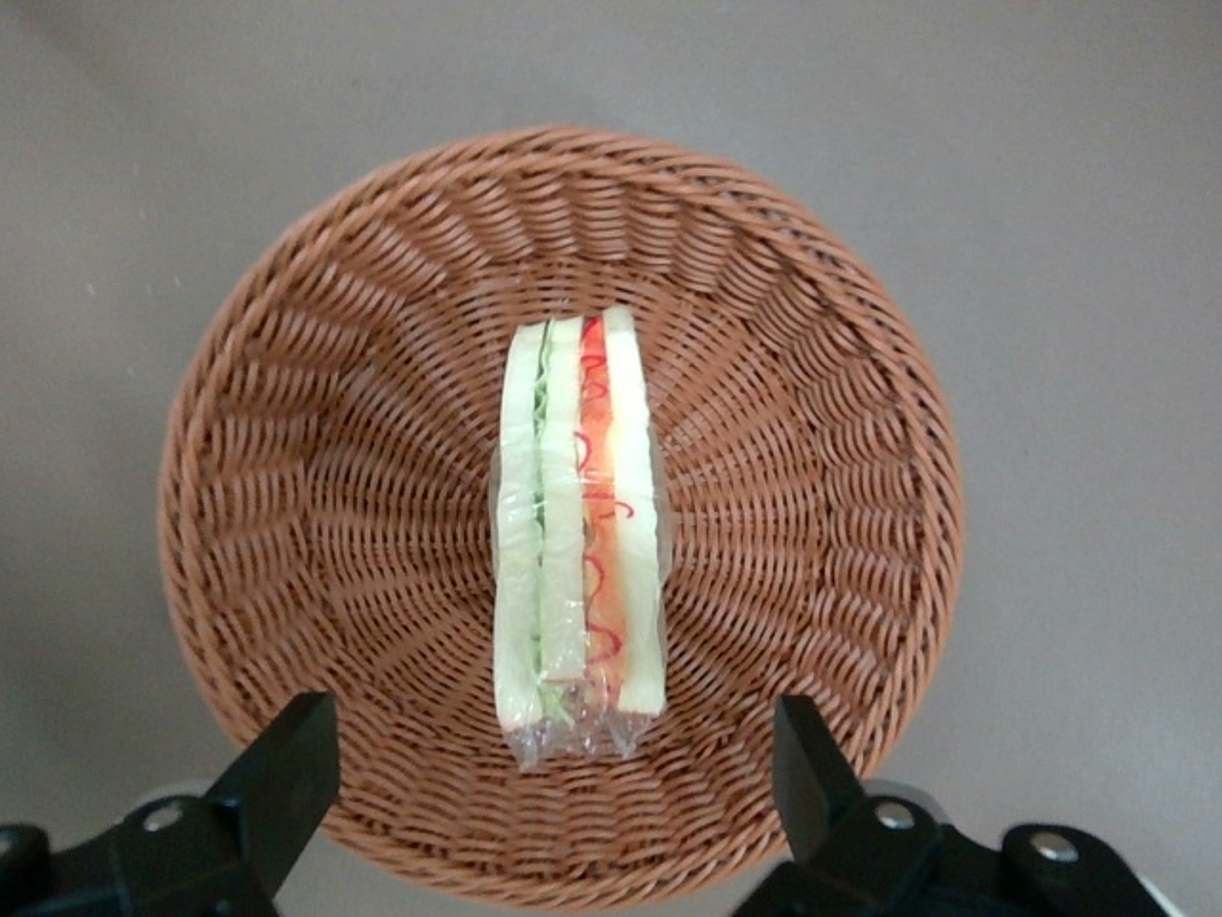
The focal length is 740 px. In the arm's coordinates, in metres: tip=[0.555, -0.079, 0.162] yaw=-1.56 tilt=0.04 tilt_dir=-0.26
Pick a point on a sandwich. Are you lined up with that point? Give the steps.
Sandwich: at (579, 539)
Spot straight below the gripper: (569, 640)
Error right in the picture ~ 0.003 m
Error up in the picture ~ 0.026 m
Picture right, in the arm's axes = (cos(yaw), sin(yaw)) = (cos(-1.56), sin(-1.56)) = (0.011, -1.000)
Picture up, in the arm's axes = (-sin(yaw), cos(yaw)) = (1.000, 0.011)
Move = error right * picture right + error up * picture up = 0.003 * (0.011, -1.000) + 0.026 * (1.000, 0.011) = (0.026, -0.003) m
New position = tip + move = (0.555, -0.079) + (0.026, -0.003) = (0.581, -0.082) m
Distance to move = sqrt(0.026**2 + (-0.003)**2) = 0.026 m
Lined up (within 0.02 m)? 0.026 >= 0.02, so no
